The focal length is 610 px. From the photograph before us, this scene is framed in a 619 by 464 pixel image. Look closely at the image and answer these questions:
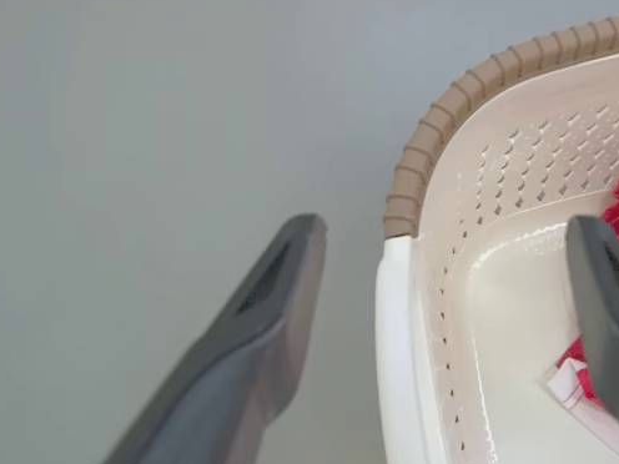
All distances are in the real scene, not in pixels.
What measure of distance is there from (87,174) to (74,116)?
3.5 centimetres

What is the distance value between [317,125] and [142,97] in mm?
97

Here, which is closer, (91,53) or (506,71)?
(506,71)

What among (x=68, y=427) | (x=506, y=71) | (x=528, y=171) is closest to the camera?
(x=506, y=71)

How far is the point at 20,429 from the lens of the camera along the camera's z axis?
0.33 metres

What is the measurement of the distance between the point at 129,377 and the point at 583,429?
0.22 metres

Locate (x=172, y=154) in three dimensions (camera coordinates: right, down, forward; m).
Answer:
(-0.072, -0.043, 0.345)

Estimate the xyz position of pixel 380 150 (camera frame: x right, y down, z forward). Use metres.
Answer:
(0.039, -0.045, 0.331)

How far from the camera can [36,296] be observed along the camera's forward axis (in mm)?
338

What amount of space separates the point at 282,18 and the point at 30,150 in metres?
0.15

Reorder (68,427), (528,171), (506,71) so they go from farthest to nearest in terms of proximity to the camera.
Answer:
(68,427)
(528,171)
(506,71)

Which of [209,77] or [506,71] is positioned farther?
[209,77]

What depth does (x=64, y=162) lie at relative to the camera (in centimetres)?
35.1

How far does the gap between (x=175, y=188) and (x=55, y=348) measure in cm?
9.8

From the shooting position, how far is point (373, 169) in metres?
0.33

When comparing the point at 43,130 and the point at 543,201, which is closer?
the point at 543,201

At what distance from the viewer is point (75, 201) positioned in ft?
1.13

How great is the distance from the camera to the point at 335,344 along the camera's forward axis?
312 millimetres

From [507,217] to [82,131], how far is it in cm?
23.2

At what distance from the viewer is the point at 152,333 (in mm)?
326

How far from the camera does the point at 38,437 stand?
12.72 inches

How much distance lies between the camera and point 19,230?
0.35 metres

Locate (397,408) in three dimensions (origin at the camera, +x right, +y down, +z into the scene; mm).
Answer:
(22, 44, 153)
